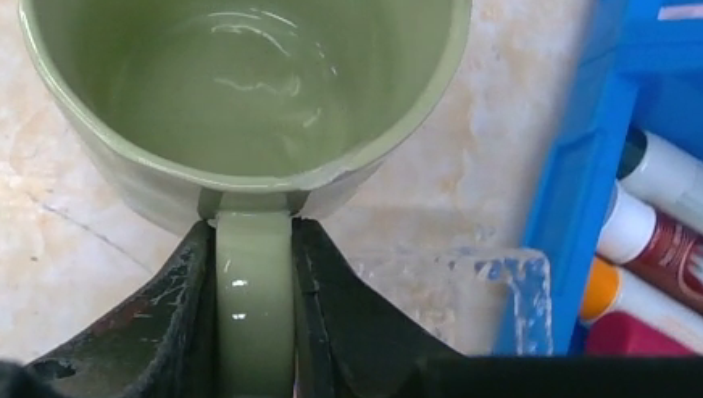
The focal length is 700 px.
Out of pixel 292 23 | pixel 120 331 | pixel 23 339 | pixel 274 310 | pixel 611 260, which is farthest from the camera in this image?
pixel 611 260

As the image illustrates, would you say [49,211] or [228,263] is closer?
[228,263]

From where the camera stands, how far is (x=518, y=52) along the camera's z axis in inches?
14.16

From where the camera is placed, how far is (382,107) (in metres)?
0.16

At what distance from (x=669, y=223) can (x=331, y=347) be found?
285 millimetres

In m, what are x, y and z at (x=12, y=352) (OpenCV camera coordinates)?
(-0.137, 0.062, 0.273)

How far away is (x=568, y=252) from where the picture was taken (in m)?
0.29

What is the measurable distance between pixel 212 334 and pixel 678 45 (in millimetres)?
262

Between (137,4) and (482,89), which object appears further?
(482,89)

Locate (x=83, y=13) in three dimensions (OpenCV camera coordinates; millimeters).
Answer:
(-59, -41, 146)

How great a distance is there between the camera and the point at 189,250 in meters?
0.12

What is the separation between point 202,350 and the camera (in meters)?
0.08

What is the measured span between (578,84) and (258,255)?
0.25m

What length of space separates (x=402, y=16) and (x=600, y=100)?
18.0 cm

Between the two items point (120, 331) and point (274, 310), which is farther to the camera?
point (274, 310)

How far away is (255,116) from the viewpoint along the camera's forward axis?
7.18 inches

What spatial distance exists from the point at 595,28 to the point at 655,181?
0.253 feet

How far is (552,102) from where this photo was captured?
0.36m

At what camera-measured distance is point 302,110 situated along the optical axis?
18.3 centimetres

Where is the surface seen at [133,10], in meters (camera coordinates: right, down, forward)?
(-0.055, -0.047, 0.167)

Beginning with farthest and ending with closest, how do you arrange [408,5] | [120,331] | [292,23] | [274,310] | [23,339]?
[23,339], [292,23], [408,5], [274,310], [120,331]

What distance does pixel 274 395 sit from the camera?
119mm
